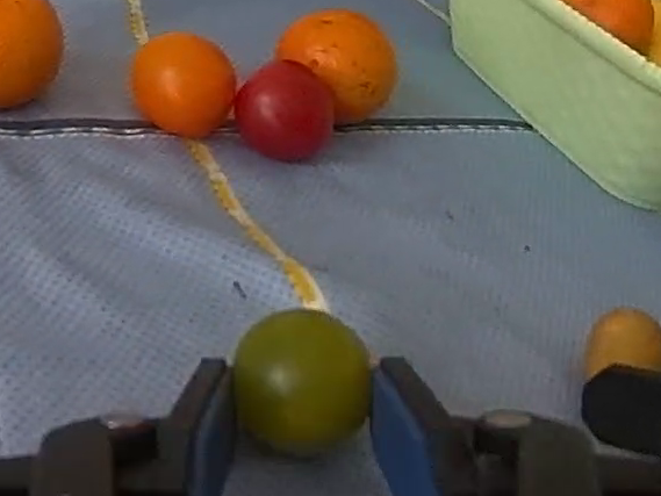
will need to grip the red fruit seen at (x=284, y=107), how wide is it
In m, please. around 0.028 m
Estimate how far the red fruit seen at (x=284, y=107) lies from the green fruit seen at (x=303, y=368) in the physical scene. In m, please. around 0.108 m
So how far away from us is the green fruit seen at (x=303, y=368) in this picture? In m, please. around 0.146 m
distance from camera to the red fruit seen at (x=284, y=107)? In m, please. around 0.240 m
